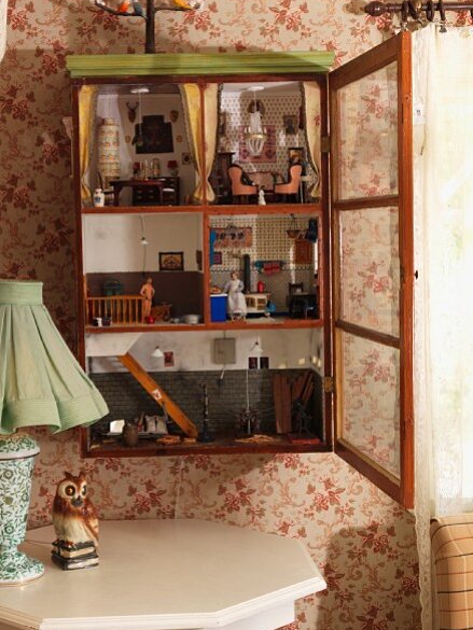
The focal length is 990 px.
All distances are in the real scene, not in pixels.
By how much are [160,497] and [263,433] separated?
1.29 ft

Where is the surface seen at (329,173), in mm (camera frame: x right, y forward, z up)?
(268, 2898, 411)

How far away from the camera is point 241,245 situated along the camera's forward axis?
293 centimetres

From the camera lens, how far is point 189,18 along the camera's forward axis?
2.98m

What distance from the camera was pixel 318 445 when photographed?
9.61 feet

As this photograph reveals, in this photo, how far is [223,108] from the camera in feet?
9.45

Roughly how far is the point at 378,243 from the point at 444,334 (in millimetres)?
550

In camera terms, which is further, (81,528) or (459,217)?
(459,217)

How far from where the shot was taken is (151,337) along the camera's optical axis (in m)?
2.92

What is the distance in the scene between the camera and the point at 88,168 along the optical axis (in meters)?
2.83

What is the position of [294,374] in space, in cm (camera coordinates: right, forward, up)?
(17, 300, -18)

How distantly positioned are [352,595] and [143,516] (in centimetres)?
70

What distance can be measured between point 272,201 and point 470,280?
0.66 meters

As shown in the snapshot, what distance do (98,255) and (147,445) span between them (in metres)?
0.57

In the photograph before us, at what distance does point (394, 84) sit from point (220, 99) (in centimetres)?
60

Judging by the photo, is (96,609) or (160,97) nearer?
(96,609)

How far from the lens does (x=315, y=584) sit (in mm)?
2517

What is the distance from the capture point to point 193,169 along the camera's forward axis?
2880 millimetres

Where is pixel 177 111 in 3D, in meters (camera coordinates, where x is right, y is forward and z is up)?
(-0.17, 2.86, 0.59)

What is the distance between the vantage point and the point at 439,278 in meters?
3.04
